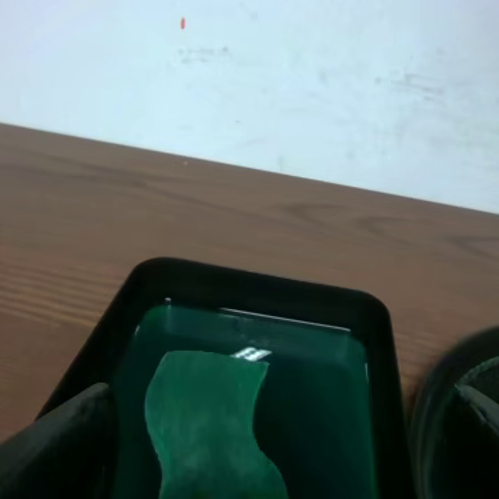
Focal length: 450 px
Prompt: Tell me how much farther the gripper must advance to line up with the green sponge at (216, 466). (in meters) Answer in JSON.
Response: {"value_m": 0.083}

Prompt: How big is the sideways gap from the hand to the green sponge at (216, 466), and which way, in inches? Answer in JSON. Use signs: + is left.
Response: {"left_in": 1.3}

